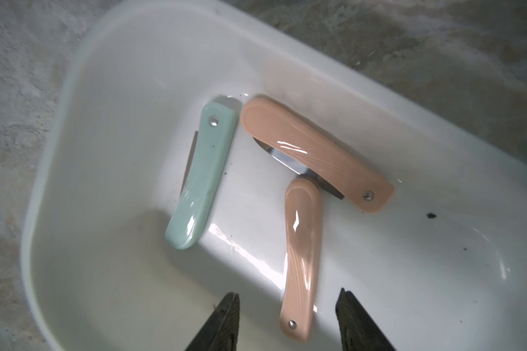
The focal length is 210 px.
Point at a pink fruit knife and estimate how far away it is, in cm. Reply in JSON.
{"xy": [302, 255], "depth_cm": 13.2}
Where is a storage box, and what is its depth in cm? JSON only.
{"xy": [433, 274], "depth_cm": 12.8}
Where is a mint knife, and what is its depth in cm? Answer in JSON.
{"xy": [200, 180], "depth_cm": 13.7}
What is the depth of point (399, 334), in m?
0.137
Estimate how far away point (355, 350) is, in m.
0.074
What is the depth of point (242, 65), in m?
0.103
